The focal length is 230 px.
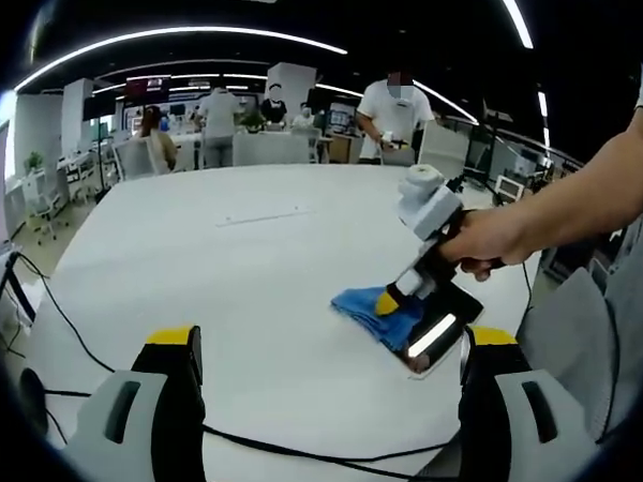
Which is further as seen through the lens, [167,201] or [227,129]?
[227,129]

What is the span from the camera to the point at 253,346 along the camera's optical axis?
261 mm

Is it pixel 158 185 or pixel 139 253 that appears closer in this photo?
pixel 139 253

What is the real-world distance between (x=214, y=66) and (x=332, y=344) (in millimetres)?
5969

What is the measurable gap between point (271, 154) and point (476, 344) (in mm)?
1256

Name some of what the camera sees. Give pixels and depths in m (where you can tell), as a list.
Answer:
- blue cleaning cloth (371, 309): 0.307 m
- dark rectangular mirror (444, 326)
- black cable (284, 450)
- white round table (242, 262): 0.412 m

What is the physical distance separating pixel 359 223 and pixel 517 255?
1.524 feet

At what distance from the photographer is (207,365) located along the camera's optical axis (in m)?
0.221

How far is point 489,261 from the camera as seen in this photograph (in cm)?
21.2

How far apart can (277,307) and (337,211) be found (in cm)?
42.1

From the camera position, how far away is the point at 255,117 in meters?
2.909

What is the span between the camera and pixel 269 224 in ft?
1.832

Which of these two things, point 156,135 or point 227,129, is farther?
point 227,129

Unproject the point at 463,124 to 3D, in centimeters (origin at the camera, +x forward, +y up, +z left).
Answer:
(429.5, 287.6, -352.7)

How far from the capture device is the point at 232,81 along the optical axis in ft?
13.443

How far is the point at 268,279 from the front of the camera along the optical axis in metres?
0.381

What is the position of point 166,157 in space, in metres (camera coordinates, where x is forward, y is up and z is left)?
(1.423, 0.653, 1.248)

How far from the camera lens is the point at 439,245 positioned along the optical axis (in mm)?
229
